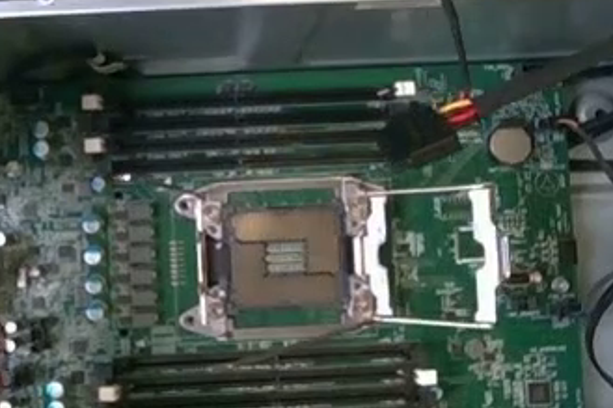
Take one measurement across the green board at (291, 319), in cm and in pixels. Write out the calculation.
Physical size: about 27.0 cm
Opposite edges: (18, 332), (576, 307)
Size in pixels = sqrt((576 - 18)^2 + (332 - 307)^2) = 559 px
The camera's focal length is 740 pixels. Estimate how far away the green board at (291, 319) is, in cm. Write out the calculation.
Depth = focal length * physical size / size in pixels = 740 * 27.0 / 559 = 35.7 cm
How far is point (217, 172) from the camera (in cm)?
36.0
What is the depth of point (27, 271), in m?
0.355
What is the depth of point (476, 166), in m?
0.360
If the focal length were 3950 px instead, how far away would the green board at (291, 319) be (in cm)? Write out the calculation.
Depth = focal length * physical size / size in pixels = 3950 * 27.0 / 559 = 190.8 cm
